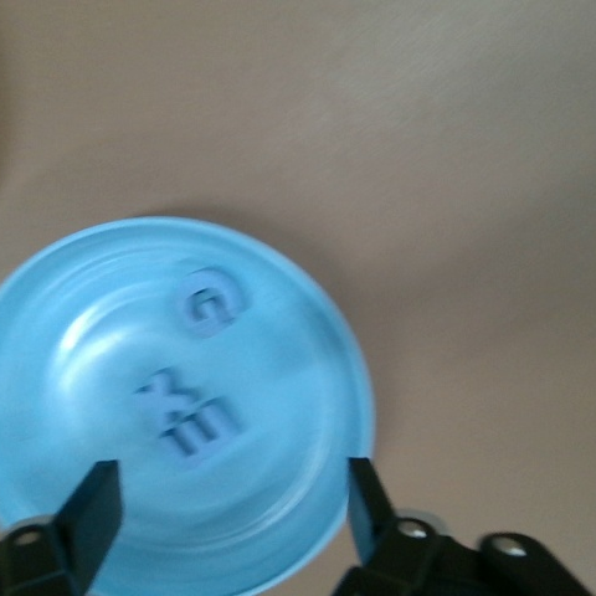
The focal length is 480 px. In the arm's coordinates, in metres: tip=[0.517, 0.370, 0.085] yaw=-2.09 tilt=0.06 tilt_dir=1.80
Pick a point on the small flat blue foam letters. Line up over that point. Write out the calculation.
Small flat blue foam letters: pixel (200, 431)
Where the gripper would land: (249, 391)
Gap right in the image ≈ -0.025 m
Gap up in the image ≈ -0.021 m
Image right, in the arm's axes = (cos(yaw), sin(yaw)) = (cos(-2.09), sin(-2.09)) = (-0.496, -0.868)
Image up, in the arm's axes = (-sin(yaw), cos(yaw)) = (0.868, -0.496)
Move = gap right × image right + gap up × image up = -0.025 × (-0.496, -0.868) + (-0.021) × (0.868, -0.496) = (-0.006, 0.032) m
Target = tip + move = (0.517, 0.370) + (-0.006, 0.032) = (0.511, 0.402) m
Length of the move = √((-0.006)² + 0.032²) = 0.033 m
Already lined up (within 0.02 m)? 0.033 ≥ 0.02, so no
